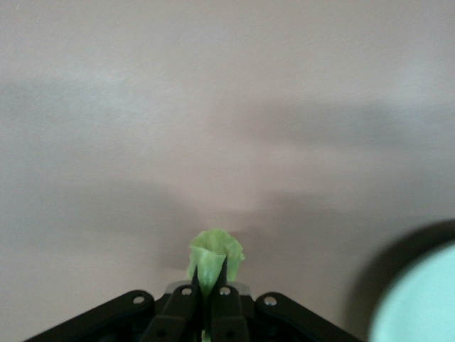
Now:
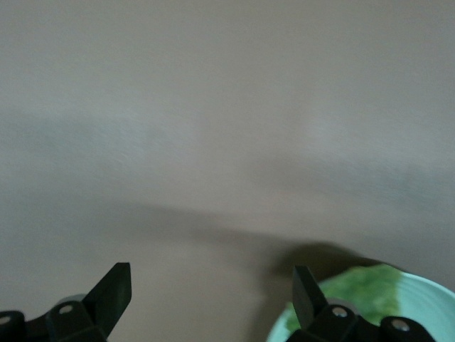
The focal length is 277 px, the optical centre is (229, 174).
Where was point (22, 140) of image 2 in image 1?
[88, 121]
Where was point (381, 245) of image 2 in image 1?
out of view
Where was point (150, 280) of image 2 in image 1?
[256, 266]
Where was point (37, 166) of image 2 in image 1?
[111, 150]
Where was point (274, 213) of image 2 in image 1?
[401, 180]
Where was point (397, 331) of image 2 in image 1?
on the gripper
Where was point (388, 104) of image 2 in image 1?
out of view
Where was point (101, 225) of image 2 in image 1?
[195, 211]
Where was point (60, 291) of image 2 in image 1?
[156, 285]
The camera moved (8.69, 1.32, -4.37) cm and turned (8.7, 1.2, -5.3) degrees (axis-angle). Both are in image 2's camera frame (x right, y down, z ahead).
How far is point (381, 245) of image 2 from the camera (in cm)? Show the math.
Match in image 1: out of view, so can't triangulate
Estimated depth ≈ 25.3 cm
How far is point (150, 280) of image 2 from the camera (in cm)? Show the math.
Match in image 1: (256, 266)
Lens distortion: small
With the camera's turn undone = (256, 266) rotated by (-8.7, -1.2, 5.3) degrees = (241, 317)
Shift in x = 241 − 150 = 91 px
Pixels from centre = 241 − 229 = 12 px
Depth = (focal length × move right − pixels from centre × move ahead) ÷ shift = (277 × 8.69 − 12 × (-4.37)) ÷ 91 = (2407.13 − (-52.44)) ÷ 91 = 2459.57 ÷ 91 = 27.0 cm
